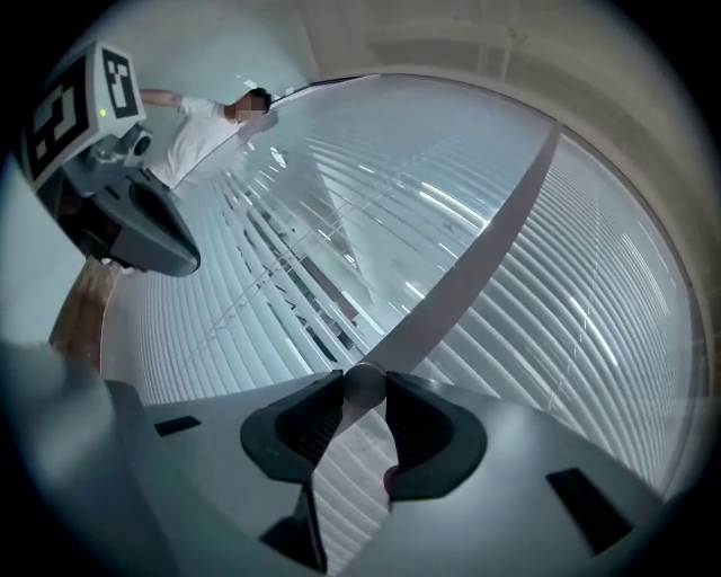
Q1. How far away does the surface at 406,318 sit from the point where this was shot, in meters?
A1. About 0.128 m

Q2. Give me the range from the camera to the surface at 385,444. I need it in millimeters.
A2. About 99 mm

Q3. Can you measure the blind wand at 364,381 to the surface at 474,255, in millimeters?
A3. About 141 mm

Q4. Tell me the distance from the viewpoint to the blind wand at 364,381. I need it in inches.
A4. About 4.4 in

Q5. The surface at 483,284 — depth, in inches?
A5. About 5.0 in

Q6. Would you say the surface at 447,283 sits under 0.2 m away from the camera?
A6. Yes

